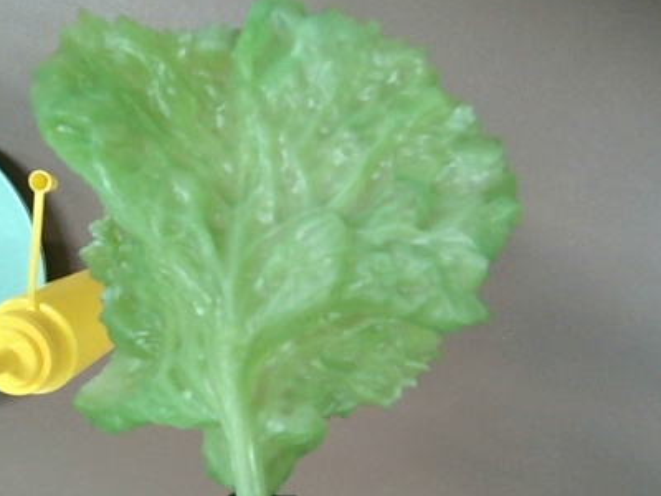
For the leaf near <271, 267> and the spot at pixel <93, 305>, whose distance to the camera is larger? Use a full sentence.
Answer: Of the pair the leaf near <271, 267> and the spot at pixel <93, 305>, the one farther out is the spot at pixel <93, 305>.
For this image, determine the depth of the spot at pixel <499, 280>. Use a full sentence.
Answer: From where the picture was taken, the spot at pixel <499, 280> is about 15.9 inches away.
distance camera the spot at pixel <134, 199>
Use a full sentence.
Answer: The z-distance from the camera to the spot at pixel <134, 199> is 5.5 inches.
